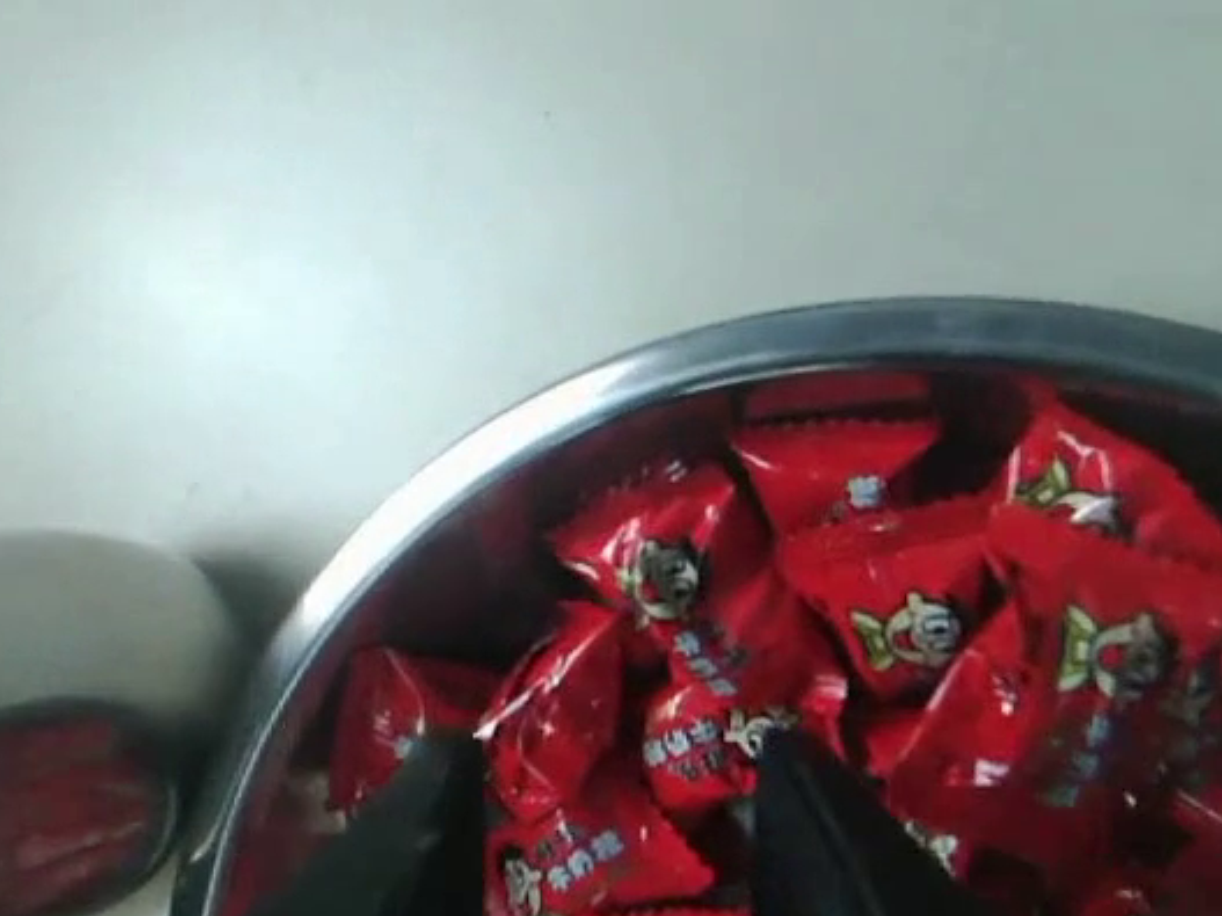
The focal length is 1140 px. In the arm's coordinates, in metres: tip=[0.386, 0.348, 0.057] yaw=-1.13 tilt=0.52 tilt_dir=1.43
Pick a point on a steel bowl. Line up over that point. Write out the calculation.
Steel bowl: at (441, 573)
Where the gripper would land: (753, 716)
Gap right in the image ≈ -0.050 m
Gap up in the image ≈ 0.017 m
Image right, in the arm's axes = (cos(yaw), sin(yaw)) = (cos(-1.13), sin(-1.13)) = (0.427, -0.904)
Image up, in the arm's axes = (-sin(yaw), cos(yaw)) = (0.904, 0.427)
Move = gap right × image right + gap up × image up = -0.050 × (0.427, -0.904) + 0.017 × (0.904, 0.427) = (-0.006, 0.052) m
New position = tip + move = (0.386, 0.348) + (-0.006, 0.052) = (0.380, 0.400) m
Length of the move = √((-0.006)² + 0.052²) = 0.052 m
Lined up before moving (within 0.02 m)? 0.052 ≥ 0.02, so no
